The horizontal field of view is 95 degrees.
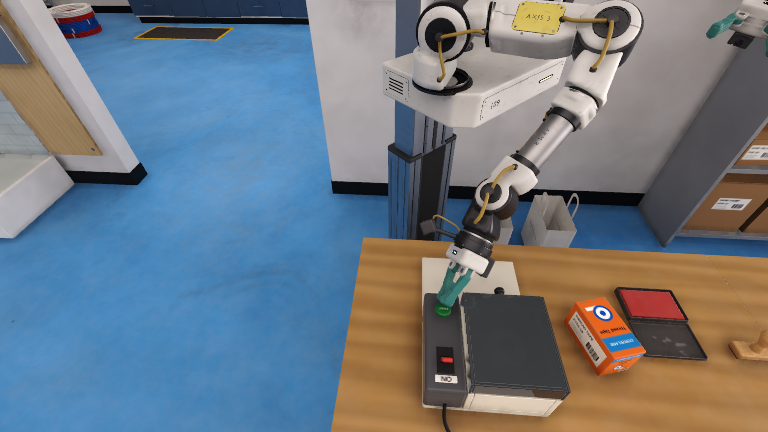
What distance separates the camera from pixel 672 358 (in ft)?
2.113

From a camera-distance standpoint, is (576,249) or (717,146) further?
(717,146)

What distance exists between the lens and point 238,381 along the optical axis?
1508mm

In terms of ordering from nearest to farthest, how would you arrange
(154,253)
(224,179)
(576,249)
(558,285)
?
(558,285)
(576,249)
(154,253)
(224,179)

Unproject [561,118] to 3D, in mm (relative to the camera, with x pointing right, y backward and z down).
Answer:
(289, -577, -159)

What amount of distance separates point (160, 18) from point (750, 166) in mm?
6715

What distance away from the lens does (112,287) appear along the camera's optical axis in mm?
1866

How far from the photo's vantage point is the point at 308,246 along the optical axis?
6.736ft

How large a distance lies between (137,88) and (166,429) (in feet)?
11.623

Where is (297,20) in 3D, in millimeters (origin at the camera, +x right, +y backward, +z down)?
(-1245, -5102, -2813)

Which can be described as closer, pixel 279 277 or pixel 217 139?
pixel 279 277

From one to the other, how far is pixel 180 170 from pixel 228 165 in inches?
13.44

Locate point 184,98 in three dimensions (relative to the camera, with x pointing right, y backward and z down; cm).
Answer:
(-194.8, -346.2, -114.7)

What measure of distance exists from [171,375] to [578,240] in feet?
7.157

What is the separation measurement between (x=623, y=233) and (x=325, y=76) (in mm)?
1921

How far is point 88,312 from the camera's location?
1760mm

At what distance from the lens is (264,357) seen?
158.2 centimetres

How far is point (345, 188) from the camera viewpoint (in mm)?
2350

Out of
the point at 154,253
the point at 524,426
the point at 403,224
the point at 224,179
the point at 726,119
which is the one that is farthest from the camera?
the point at 224,179

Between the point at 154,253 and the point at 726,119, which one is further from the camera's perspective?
the point at 154,253

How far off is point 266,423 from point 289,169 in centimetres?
168.5

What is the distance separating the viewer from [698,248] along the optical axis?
200.0cm

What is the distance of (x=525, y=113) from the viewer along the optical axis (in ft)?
6.208
